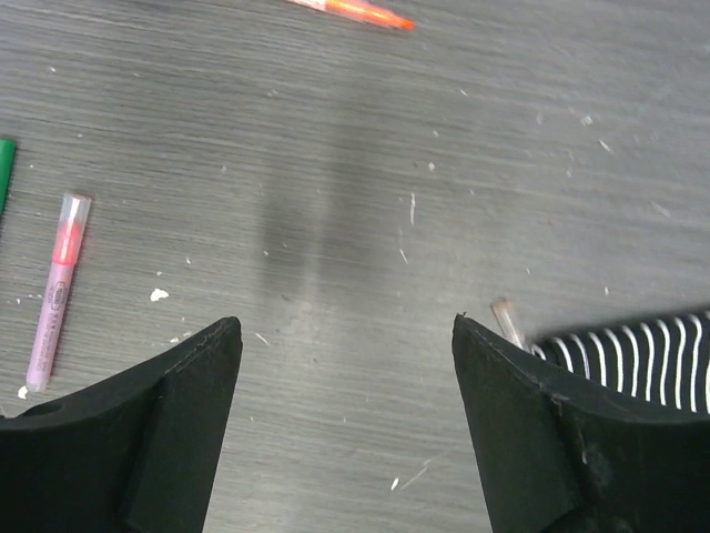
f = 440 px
Q: How far should the end effector advance along its axis to be level with the coral pen seen at (74, 208)? (in cm)
A: Looks like 9.3 cm.
Q: Operator question: is the coral pen seen at (74, 208) to the gripper's left in this view?
A: Yes.
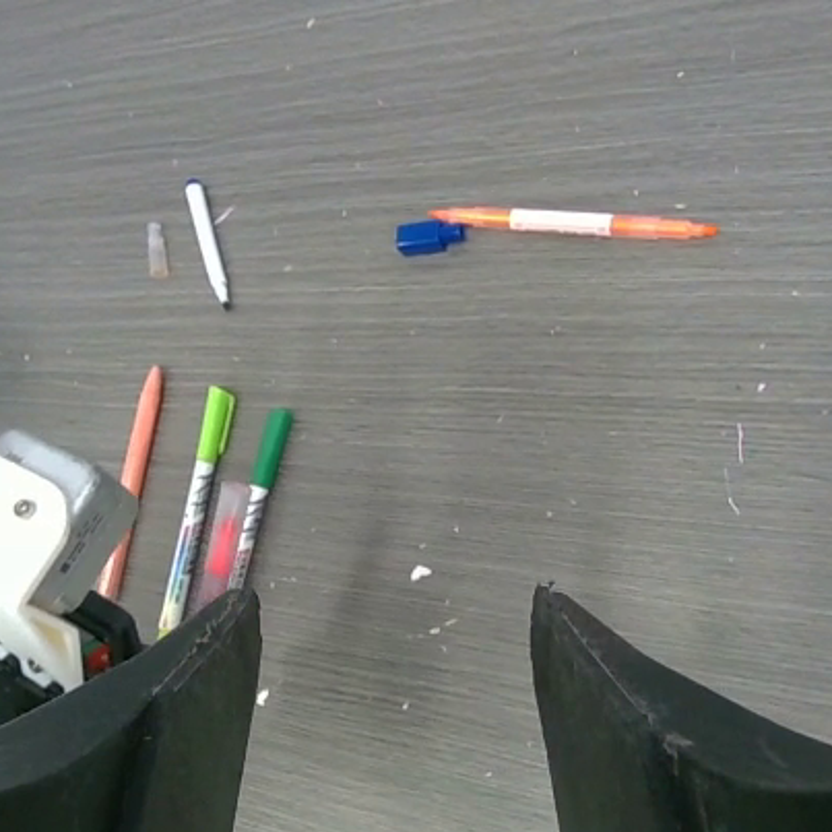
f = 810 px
Q: How far should the end effector advance along its axis to be level with the light green cap seen at (219, 403)? (in cm)
A: Looks like 24.0 cm.
Q: Operator question: is the orange pen seen at (546, 221) to the gripper's left in this view?
A: No.
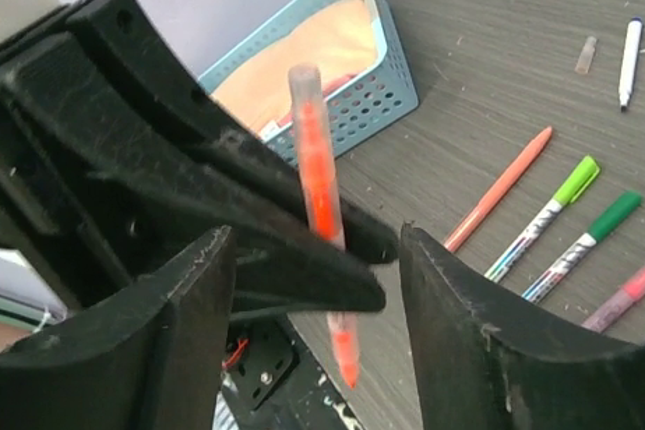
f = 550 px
Q: How far should the end effector advance along its axis to be level with the white pen seen at (633, 32)? (in cm)
A: Looks like 28.1 cm.
Q: Operator question: is the white pen seen at (633, 32) to the gripper's left in this view?
A: No.
